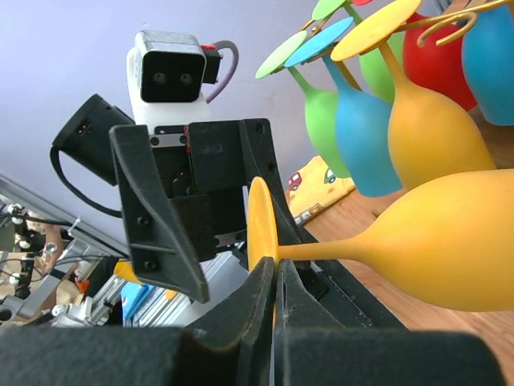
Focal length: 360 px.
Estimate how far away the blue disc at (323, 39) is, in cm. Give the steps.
Actual size: about 7.2 cm
Edges: (287, 67), (352, 18)
Size in the image = sqrt((352 - 287)^2 + (67 - 18)^2) = 81 px
Depth = focal length * actual size / size in the image = 360 * 7.2 / 81 = 32.0 cm
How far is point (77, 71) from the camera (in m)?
0.704
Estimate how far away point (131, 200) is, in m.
0.226
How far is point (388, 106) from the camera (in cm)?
36.4
